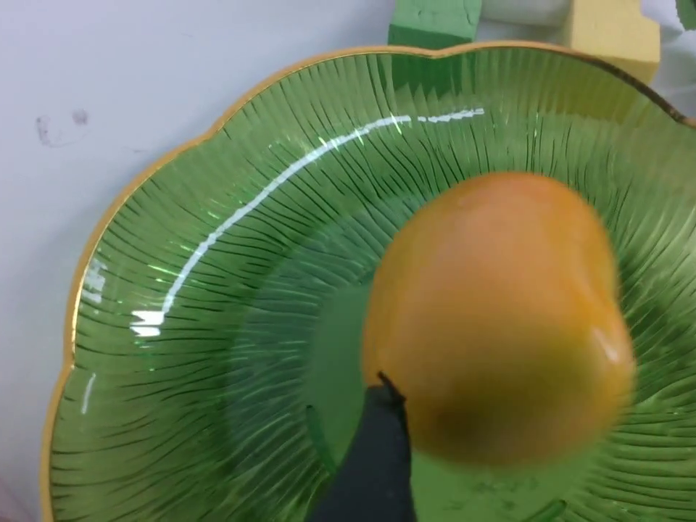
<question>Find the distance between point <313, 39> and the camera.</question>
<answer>32.8 centimeters</answer>
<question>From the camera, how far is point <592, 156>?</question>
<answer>24.8 centimeters</answer>
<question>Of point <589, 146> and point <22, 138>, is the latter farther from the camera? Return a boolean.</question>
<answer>True</answer>
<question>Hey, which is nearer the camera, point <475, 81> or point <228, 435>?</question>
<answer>Point <228, 435></answer>
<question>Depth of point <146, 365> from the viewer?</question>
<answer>20.8 centimeters</answer>
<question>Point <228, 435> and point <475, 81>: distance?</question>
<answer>15.7 centimeters</answer>
